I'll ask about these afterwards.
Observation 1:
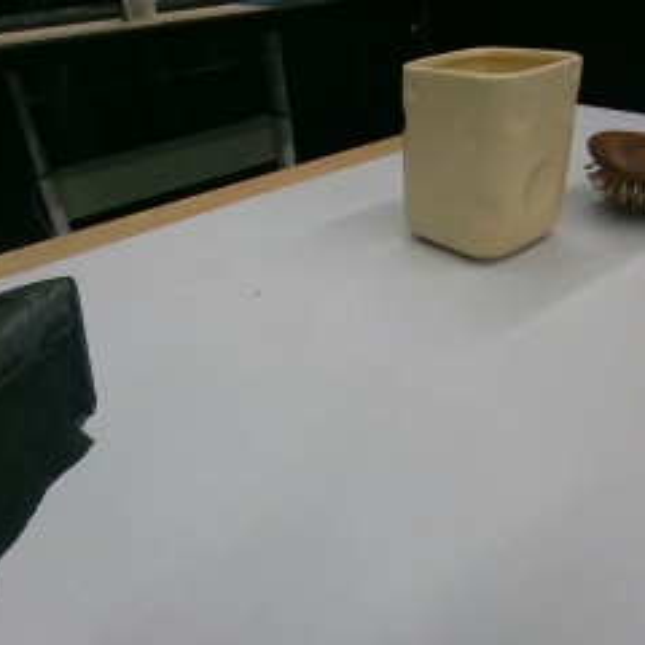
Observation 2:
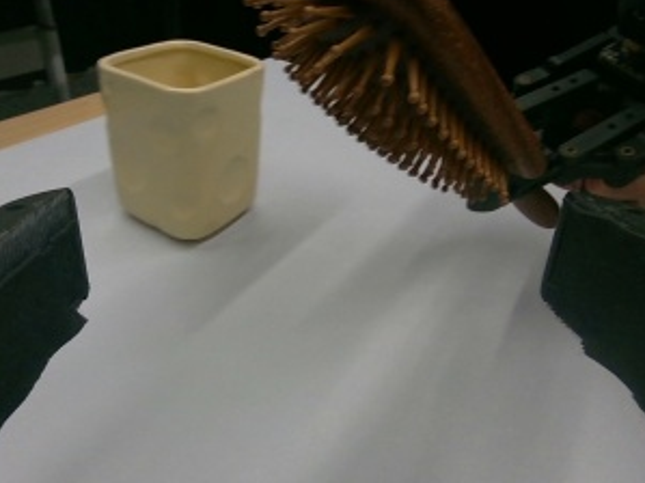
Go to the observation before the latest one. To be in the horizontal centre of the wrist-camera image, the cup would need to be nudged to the left.
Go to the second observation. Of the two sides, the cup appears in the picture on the left.
